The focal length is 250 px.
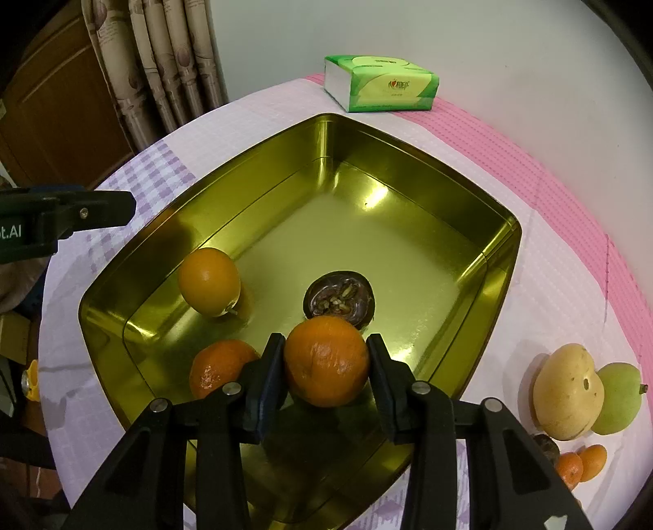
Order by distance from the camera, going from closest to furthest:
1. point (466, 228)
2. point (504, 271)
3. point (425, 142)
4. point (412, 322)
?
point (504, 271) < point (412, 322) < point (466, 228) < point (425, 142)

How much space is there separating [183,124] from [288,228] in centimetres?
96.7

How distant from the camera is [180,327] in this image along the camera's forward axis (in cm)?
14.0

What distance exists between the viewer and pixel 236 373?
101 millimetres

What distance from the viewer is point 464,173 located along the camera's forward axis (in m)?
0.221

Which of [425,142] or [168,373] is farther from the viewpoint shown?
[425,142]

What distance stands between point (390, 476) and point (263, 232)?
0.164 meters

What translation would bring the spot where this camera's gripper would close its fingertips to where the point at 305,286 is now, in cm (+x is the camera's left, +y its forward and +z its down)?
(1.3, 2.6, -3.0)

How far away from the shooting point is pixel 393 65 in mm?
229

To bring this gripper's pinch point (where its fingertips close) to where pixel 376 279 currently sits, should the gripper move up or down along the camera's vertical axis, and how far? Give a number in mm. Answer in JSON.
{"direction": "up", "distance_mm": 34}

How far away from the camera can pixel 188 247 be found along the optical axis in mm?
157

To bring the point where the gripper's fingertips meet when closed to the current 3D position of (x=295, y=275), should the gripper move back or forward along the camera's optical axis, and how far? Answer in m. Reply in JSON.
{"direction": "forward", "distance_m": 0.030}

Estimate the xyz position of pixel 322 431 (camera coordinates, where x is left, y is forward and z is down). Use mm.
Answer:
(1, 116, 83)

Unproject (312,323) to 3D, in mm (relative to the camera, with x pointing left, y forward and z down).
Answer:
(5, 106, 21)

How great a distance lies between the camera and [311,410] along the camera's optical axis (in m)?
0.122

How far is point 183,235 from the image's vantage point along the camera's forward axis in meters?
0.146

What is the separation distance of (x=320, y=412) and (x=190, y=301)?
0.093m

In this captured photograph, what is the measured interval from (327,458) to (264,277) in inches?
4.56

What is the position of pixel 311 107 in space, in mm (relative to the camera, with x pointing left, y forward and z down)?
(17, 271, -215)

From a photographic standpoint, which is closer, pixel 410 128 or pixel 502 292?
pixel 502 292

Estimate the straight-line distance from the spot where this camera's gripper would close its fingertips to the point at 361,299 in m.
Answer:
0.030

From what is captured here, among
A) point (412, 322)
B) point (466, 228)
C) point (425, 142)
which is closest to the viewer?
point (412, 322)

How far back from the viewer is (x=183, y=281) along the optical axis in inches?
4.84

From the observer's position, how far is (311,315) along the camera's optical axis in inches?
5.06

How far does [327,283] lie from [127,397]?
127mm

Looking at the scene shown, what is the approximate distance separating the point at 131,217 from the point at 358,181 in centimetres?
17.1
